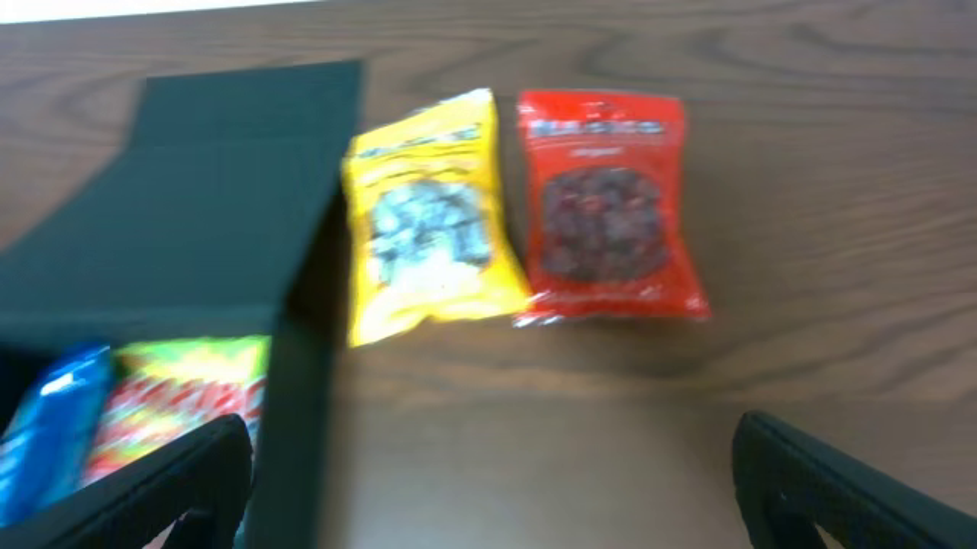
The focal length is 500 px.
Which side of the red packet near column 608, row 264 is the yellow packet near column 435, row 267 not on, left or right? right
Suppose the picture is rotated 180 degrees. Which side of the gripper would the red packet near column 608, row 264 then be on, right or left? left
